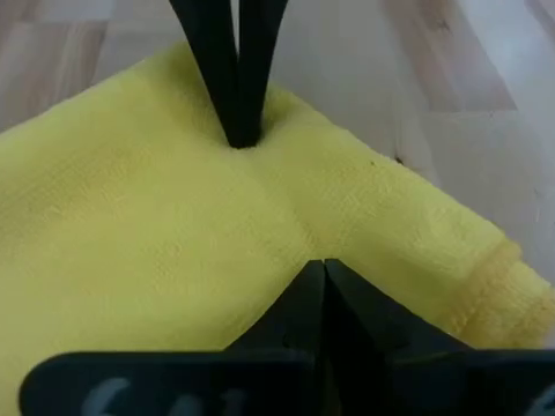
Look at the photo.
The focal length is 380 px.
Tell me the depth offset from point [302, 276] to point [15, 232]. I need it in mm. Digits only.

20

At what distance from the camera does point [490, 262] appear (mm)? Digits only.

96

what's the real distance point [478, 112] to point [490, 262]
I need it in mm. Digits only.

81

